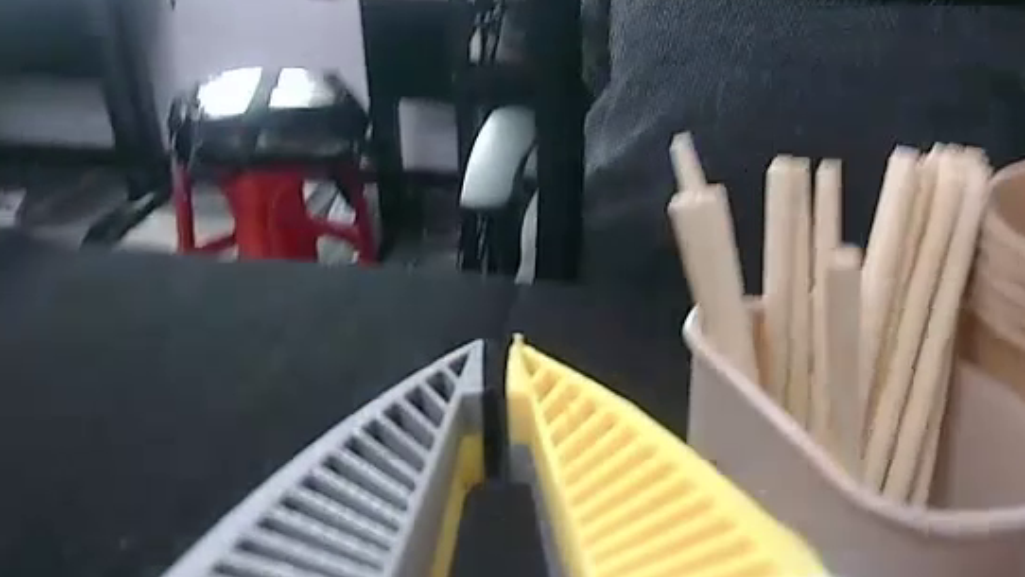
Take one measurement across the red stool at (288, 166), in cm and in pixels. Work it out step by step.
True span ≈ 33.1 cm
Endpoints: (173, 173), (360, 163)
Span in the image = √((360 - 173)² + (173 - 163)²) = 187 px
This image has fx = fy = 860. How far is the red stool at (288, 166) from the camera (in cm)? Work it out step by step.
Depth = focal length · true span / span in the image = 860 · 33.1 / 187 = 152.2 cm
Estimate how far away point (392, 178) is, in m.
2.05
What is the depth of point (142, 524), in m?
0.37
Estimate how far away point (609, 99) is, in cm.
59.0
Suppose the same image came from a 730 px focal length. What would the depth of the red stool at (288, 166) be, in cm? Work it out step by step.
Depth = focal length · true span / span in the image = 730 · 33.1 / 187 = 129.2 cm
